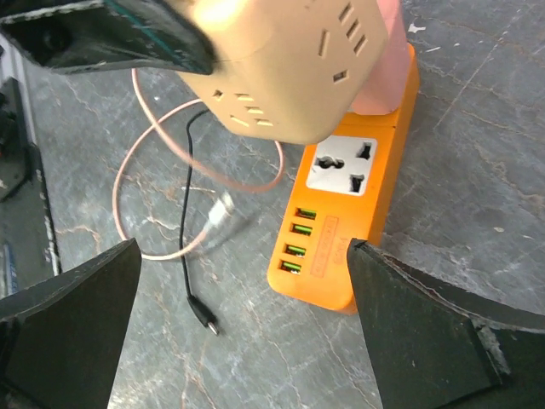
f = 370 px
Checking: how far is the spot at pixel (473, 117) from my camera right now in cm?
21.8
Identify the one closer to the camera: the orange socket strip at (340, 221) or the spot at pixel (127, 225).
orange socket strip at (340, 221)
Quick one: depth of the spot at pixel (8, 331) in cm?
6.4
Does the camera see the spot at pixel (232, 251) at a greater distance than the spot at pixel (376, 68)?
yep
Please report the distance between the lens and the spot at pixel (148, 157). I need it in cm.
32.5
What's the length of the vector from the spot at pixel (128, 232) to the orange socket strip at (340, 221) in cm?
19.3
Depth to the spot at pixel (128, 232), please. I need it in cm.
30.7
